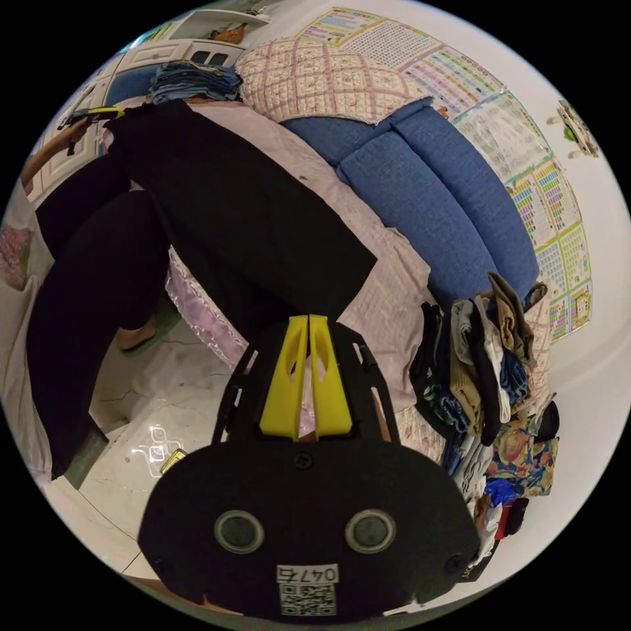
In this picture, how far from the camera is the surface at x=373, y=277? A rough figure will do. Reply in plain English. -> I'd estimate 51 cm.
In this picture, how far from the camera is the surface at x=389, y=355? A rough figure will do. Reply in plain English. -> I'd estimate 41 cm.
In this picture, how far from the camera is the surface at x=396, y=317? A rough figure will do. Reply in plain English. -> I'd estimate 51 cm.
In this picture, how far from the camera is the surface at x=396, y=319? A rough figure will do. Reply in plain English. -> I'd estimate 51 cm.
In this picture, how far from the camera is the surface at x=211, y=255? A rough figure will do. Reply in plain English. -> I'd estimate 26 cm.
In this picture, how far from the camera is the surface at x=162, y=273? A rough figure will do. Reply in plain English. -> I'd estimate 31 cm.
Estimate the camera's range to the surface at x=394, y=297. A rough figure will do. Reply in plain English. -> Its depth is about 54 cm.
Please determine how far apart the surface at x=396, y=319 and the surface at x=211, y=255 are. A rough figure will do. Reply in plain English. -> Around 48 cm, point to point.
